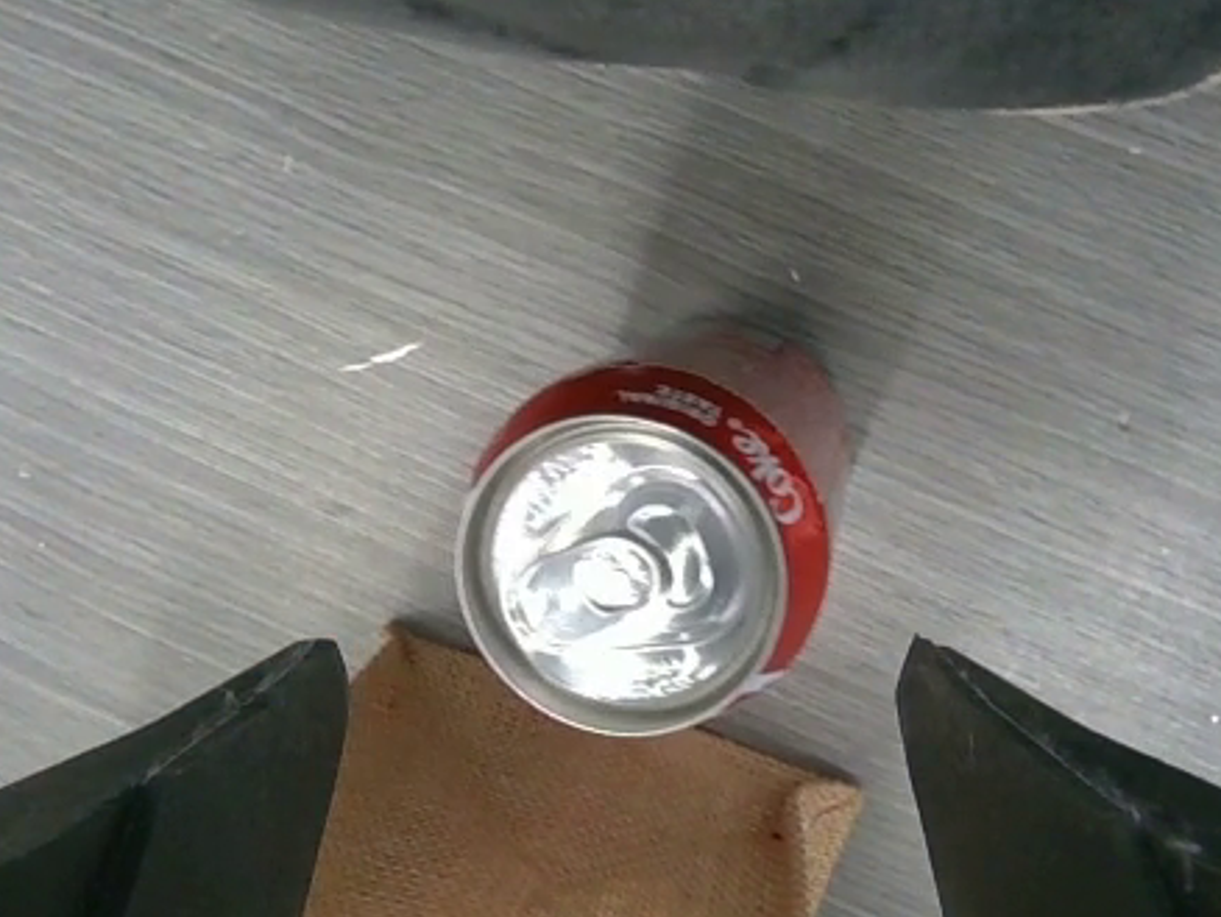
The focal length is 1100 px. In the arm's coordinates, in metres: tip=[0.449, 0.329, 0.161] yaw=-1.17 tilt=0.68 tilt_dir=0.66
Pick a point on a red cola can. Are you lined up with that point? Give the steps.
Red cola can: pixel (645, 536)
Spot straight below the gripper: (656, 609)
Gap right in the image ≈ -0.002 m
Gap up in the image ≈ 0.012 m
Image right, in the arm's axes = (cos(yaw), sin(yaw)) = (cos(-1.17), sin(-1.17)) = (0.390, -0.921)
Image up, in the arm's axes = (-sin(yaw), cos(yaw)) = (0.921, 0.390)
Move = gap right × image right + gap up × image up = -0.002 × (0.390, -0.921) + 0.012 × (0.921, 0.390) = (0.010, 0.007) m
Goal = tip + move = (0.449, 0.329) + (0.010, 0.007) = (0.459, 0.336) m
Length of the move = √(0.010² + 0.007²) = 0.012 m
Lined up (within 0.02 m)? 0.012 < 0.02, so yes
